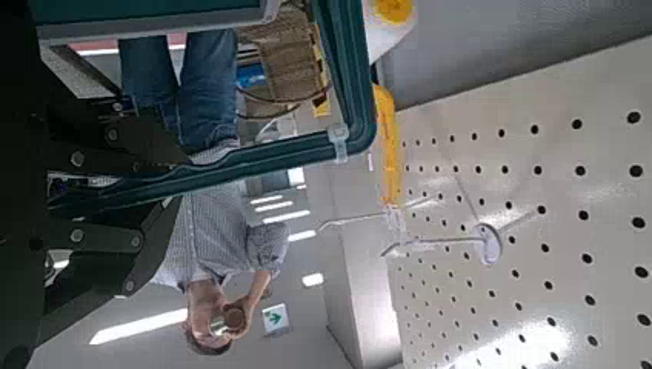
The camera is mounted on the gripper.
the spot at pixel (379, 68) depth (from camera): 47.3 cm
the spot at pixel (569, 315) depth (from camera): 23.2 cm
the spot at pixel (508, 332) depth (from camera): 29.3 cm
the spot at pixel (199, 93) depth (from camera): 115.6 cm
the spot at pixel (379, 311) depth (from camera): 243.2 cm
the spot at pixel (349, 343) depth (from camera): 261.9 cm
